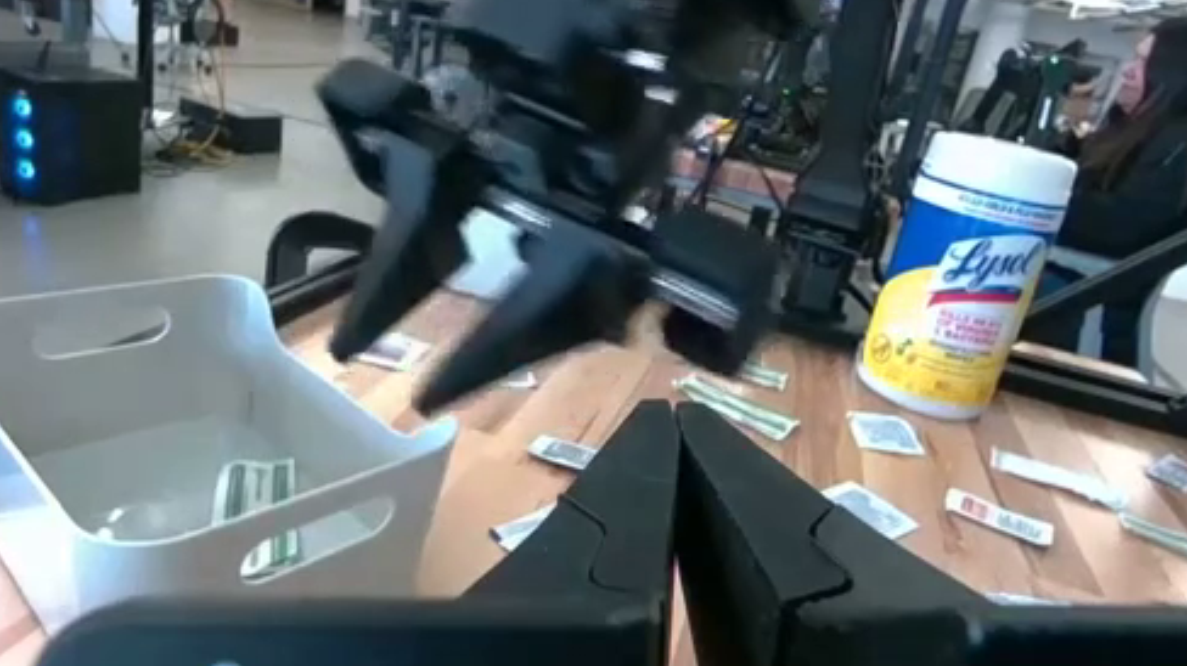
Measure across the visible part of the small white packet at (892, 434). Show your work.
Actual span ≈ 5.2 cm
Endpoints: (850, 427), (917, 438)
Span in pixels = √((917 - 850)² + (438 - 427)²) = 68 px
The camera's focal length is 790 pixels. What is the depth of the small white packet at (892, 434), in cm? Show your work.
Depth = focal length × actual span / span in pixels = 790 × 5.2 / 68 = 60.4 cm
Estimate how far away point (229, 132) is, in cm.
382.0
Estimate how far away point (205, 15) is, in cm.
385.3
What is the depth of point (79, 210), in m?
3.024
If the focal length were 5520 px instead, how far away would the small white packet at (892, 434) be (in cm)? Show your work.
Depth = focal length × actual span / span in pixels = 5520 × 5.2 / 68 = 422.1 cm
